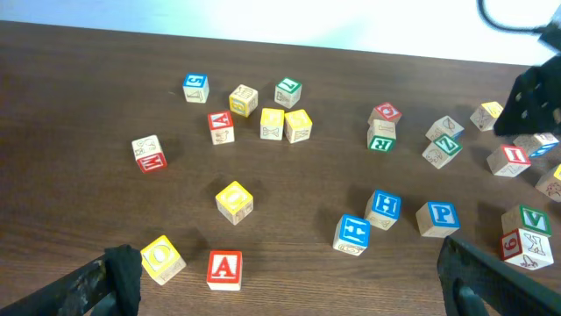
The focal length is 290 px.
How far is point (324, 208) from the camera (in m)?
0.35
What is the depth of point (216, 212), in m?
0.34
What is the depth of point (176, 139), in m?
0.40
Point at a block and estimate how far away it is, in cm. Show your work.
Position in the image: (162, 262)
Endpoints: (149, 245), (173, 276)
Apparent size = √((173 - 149)² + (276 - 245)²) = 39 px
True size ≈ 3.9 cm
Distance from the camera = focal length × true size / apparent size = 290 × 3.9 / 39 = 29.0 cm
